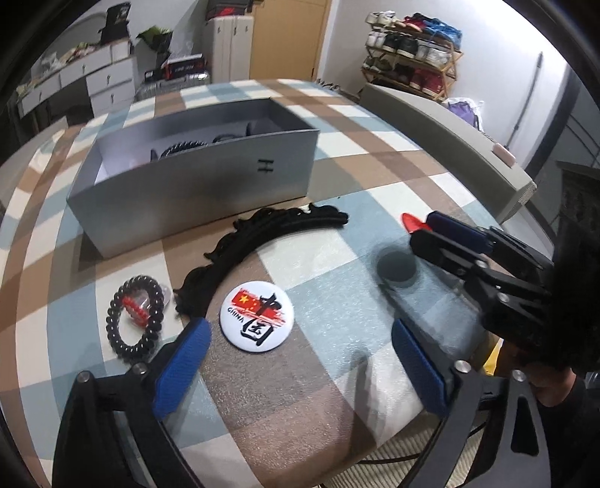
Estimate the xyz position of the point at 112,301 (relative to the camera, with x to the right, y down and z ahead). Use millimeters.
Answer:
(-119, 28, 108)

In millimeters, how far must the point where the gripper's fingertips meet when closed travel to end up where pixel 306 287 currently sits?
23

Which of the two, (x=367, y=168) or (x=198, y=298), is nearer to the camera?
(x=198, y=298)

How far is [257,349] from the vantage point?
0.380 feet

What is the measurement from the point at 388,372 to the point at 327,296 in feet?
0.20

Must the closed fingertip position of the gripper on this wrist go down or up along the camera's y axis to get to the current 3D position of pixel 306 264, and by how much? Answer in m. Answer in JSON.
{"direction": "up", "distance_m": 0.030}

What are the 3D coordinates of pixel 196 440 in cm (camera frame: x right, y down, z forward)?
(-5.4, 9.5, 8.2)

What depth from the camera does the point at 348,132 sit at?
1.007 feet

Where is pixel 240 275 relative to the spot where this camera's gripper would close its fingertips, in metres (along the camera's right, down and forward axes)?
(-0.038, -0.023, 0.015)

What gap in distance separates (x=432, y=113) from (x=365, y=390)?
53.7 cm

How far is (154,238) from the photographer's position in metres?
0.15

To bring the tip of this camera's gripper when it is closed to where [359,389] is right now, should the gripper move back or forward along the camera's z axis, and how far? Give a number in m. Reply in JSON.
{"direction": "back", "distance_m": 0.018}

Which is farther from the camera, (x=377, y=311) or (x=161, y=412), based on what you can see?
(x=377, y=311)

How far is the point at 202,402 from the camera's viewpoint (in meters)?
0.10

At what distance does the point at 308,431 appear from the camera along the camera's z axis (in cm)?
9.6

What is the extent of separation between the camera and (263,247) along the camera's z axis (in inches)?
6.34

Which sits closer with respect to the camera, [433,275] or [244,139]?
[244,139]

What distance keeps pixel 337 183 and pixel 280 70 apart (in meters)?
2.31

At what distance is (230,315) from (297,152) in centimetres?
11.9

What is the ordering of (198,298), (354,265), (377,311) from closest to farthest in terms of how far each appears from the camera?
(198,298), (377,311), (354,265)

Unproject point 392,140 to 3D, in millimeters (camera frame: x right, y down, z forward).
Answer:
(149, -189, 321)

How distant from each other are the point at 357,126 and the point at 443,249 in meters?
0.30

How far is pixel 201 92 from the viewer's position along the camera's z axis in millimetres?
383

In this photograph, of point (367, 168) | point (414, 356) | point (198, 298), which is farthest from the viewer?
point (367, 168)

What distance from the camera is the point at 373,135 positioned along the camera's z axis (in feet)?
1.04

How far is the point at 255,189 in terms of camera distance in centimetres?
16.5

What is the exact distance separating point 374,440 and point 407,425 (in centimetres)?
2.3
